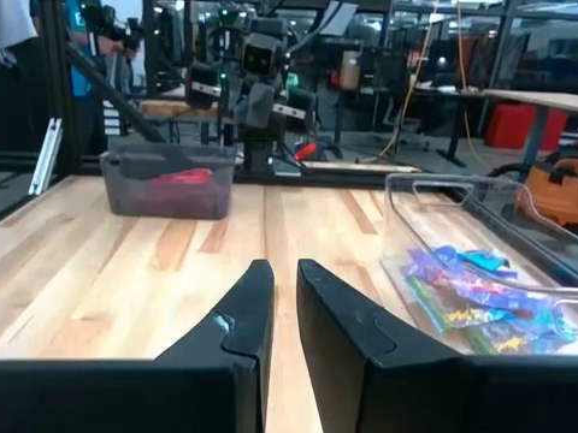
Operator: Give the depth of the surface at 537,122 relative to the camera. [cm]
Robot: 351.4
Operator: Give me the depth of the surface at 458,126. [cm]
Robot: 488.5
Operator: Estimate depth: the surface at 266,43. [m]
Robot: 0.530
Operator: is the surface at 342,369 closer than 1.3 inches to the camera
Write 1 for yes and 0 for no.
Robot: 0
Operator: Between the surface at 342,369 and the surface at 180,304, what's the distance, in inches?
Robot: 13.3
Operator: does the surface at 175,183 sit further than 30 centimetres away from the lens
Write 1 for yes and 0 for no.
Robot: 1
